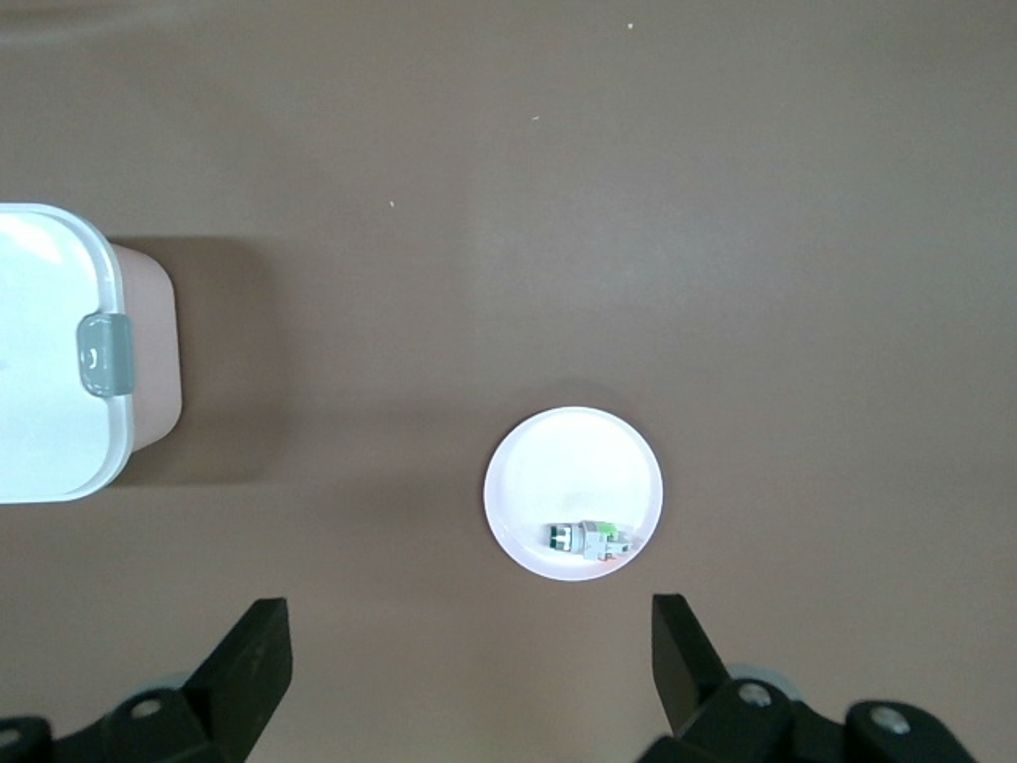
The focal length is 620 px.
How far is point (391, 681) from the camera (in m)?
0.671
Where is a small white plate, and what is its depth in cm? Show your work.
Position in the image: (574, 464)
Opposite edges: (485, 494), (661, 494)
Size in the image = 661 - 485 = 176 px
True size ~ 18.3 cm
Distance = focal length * true size / size in the image = 620 * 18.3 / 176 = 64.5 cm
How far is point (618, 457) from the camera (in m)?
0.639
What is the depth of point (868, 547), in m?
0.654
